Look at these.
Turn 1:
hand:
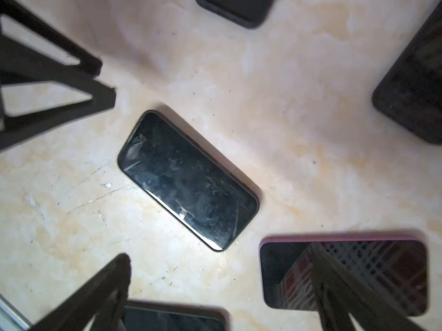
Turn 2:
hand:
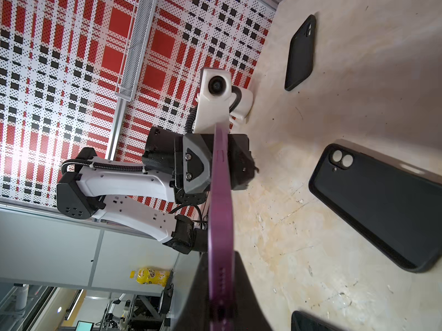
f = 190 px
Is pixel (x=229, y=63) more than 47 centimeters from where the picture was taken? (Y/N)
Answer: Y
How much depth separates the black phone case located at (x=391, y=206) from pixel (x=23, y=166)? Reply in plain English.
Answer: Estimated 52.1 centimeters.
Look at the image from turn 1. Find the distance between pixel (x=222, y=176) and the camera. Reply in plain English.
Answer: About 19.2 centimeters.
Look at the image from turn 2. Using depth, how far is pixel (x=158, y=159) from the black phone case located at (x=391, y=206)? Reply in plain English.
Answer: Around 29.7 centimeters, point to point.
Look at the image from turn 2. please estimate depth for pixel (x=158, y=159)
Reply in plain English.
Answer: 29.7 centimeters from the camera.
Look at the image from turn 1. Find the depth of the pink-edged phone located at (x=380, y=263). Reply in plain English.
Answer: 17.2 centimeters.
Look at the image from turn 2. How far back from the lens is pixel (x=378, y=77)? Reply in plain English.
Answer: The depth is 23.7 centimeters.
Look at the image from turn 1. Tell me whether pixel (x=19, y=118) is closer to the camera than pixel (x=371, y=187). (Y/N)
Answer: Y
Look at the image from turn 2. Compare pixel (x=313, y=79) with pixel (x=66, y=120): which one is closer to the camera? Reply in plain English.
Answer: Pixel (x=313, y=79) is closest.
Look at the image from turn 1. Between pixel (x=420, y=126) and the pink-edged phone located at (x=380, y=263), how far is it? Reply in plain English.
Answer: My estimate is 11.8 centimeters.
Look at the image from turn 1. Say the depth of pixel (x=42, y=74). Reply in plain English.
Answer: 10.3 centimeters or so.
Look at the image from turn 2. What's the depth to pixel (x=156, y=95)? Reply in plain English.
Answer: Roughly 71.7 centimeters.
